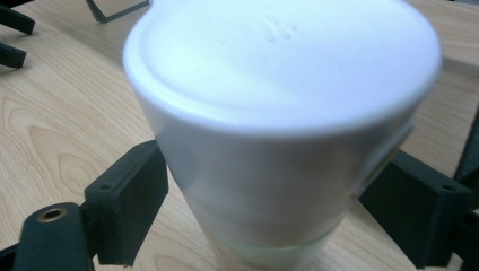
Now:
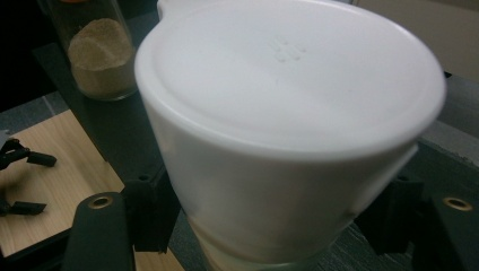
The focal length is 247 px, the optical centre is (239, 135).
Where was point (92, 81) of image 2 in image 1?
out of view
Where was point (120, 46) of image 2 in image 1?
out of view
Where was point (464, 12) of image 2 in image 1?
out of view
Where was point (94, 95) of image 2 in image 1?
out of view
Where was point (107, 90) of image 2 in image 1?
out of view
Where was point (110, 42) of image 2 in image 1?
out of view
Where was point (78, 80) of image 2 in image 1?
out of view
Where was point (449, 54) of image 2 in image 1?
out of view
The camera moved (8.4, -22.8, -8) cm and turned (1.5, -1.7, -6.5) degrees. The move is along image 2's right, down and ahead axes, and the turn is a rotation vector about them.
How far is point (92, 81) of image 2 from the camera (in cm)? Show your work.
Match in image 1: out of view, so can't triangulate
Depth ≈ 21.2 cm
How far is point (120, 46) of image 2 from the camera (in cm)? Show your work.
Match in image 1: out of view, so can't triangulate
Depth ≈ 20.5 cm
